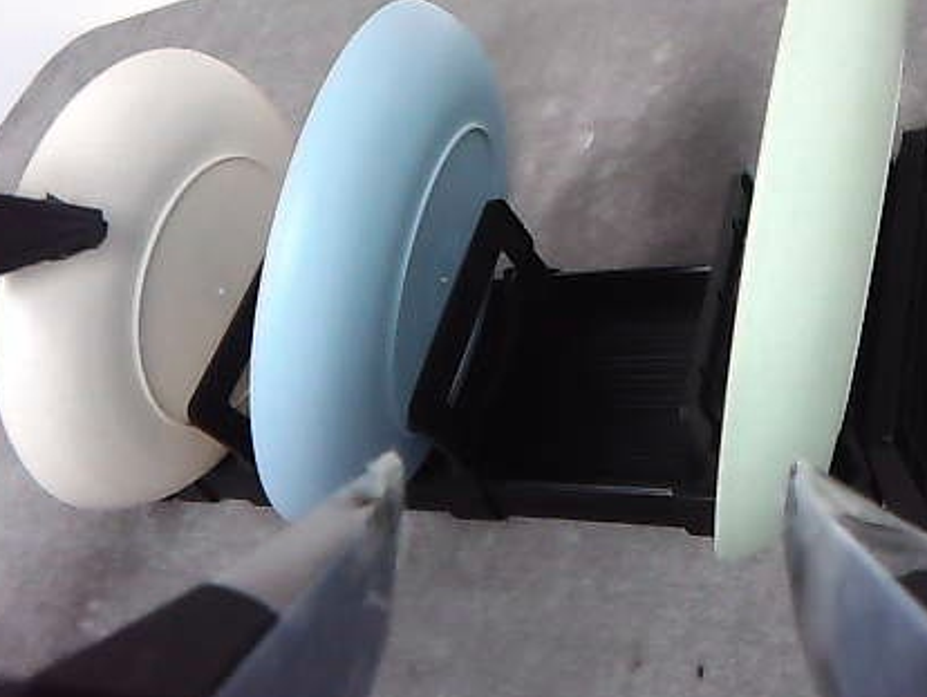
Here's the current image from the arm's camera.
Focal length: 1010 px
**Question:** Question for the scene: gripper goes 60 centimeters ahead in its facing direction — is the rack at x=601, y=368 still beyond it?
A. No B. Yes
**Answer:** A

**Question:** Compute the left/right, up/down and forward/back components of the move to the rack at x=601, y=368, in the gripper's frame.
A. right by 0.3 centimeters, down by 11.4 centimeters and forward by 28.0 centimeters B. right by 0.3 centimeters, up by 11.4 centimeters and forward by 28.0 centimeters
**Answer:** A

